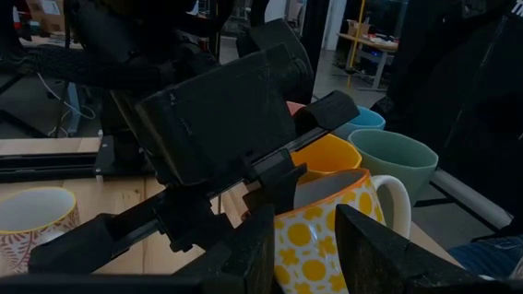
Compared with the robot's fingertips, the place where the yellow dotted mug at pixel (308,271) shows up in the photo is lower.
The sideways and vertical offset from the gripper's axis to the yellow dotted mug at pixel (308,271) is 0.4 cm to the right and 5.2 cm down.
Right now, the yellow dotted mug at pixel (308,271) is 6.4 cm from the gripper tips.
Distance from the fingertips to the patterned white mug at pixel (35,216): 39.9 cm.
